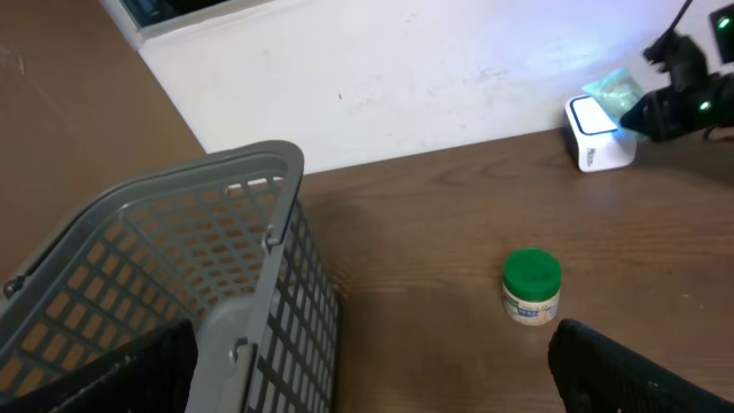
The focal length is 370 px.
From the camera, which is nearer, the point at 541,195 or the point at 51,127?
the point at 51,127

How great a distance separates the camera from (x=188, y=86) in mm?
738

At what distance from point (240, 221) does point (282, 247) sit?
0.206 metres

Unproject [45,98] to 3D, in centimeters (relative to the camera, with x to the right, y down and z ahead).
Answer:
(-45.4, -15.3, 51.7)

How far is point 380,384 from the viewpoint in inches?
18.80

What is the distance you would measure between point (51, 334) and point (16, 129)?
11.47 inches

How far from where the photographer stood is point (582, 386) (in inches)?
3.25

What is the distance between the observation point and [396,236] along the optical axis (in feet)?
2.149

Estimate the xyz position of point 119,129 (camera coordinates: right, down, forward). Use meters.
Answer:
(-0.422, -0.132, 0.625)

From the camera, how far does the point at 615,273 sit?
19.67 inches

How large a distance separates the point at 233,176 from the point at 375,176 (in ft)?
1.303

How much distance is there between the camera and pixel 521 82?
696mm

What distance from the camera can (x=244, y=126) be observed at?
79.3cm

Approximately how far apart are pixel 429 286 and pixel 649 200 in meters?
0.365

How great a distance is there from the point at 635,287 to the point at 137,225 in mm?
655

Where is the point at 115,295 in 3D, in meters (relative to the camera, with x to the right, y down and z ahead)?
(-0.310, 0.108, 0.450)

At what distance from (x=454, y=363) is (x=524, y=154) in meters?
0.433

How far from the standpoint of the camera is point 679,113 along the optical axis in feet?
1.512

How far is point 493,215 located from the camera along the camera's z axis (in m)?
0.633

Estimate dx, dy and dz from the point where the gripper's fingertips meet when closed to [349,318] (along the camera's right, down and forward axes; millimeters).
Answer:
(-29, 134, 467)

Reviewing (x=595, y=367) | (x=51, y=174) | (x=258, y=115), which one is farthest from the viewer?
(x=258, y=115)

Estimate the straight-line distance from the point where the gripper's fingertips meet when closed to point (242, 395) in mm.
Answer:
166

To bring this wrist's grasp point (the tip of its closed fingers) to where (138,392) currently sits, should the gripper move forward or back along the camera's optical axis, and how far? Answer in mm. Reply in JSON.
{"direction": "back", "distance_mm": 18}

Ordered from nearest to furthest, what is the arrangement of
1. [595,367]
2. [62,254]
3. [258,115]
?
[595,367] → [62,254] → [258,115]

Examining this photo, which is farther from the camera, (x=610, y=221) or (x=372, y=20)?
(x=372, y=20)

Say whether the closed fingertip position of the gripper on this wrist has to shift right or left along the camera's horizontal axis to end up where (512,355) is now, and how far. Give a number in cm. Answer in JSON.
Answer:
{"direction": "right", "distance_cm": 17.9}

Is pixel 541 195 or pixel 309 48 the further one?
pixel 309 48
